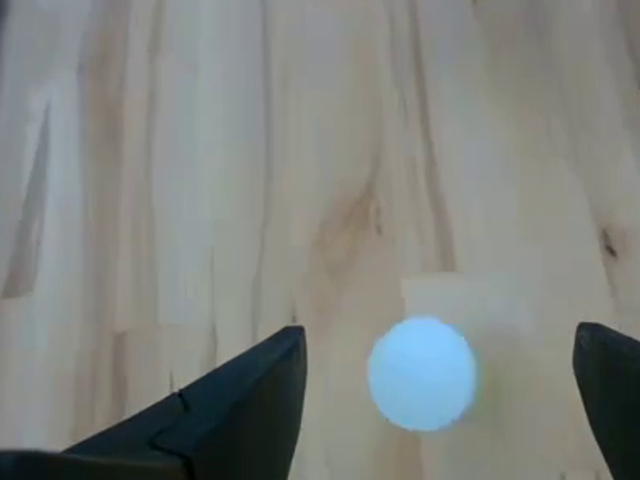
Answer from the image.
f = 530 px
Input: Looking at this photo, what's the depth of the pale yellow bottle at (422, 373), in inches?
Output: That's 4.7 inches.
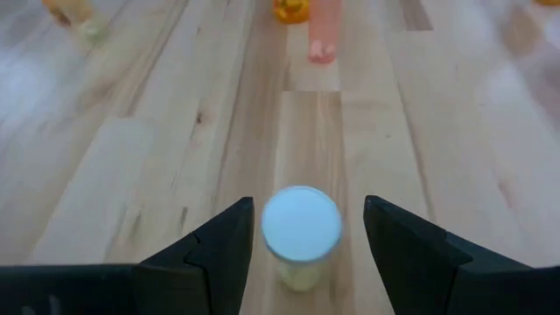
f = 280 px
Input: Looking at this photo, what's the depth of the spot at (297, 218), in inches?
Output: That's 3.7 inches.
